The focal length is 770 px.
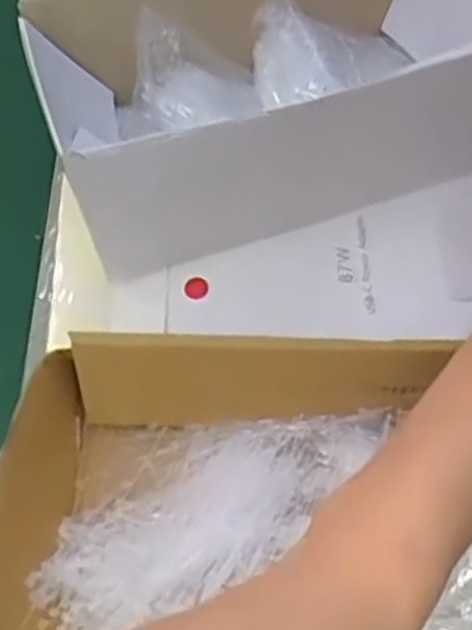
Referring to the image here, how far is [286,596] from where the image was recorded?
0.227 metres

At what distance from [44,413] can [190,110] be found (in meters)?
0.180

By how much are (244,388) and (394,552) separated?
14.8 centimetres

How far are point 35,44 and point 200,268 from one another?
0.146m

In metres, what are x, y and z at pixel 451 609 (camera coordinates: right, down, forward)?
(0.090, 0.124, 0.319)

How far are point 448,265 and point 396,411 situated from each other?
0.100 m

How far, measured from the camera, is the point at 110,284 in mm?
449

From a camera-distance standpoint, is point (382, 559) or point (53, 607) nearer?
point (382, 559)

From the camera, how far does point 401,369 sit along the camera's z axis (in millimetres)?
357

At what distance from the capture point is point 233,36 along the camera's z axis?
17.62 inches

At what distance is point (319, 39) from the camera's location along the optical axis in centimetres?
42.8

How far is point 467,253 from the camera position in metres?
0.421

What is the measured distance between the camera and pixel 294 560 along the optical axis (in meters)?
0.242

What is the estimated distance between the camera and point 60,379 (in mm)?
367

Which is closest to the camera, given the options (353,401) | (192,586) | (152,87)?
(192,586)

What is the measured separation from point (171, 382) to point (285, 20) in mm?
216

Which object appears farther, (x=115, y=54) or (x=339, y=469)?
(x=115, y=54)

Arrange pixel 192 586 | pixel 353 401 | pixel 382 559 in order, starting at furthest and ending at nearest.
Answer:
pixel 353 401
pixel 192 586
pixel 382 559

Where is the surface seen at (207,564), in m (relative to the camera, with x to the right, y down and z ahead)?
(-0.013, 0.110, 0.341)

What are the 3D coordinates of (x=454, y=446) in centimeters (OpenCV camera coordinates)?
(7.2, 4.3, 25.0)

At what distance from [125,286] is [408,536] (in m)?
0.255

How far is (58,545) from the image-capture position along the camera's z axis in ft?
1.183

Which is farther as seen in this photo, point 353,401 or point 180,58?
point 180,58
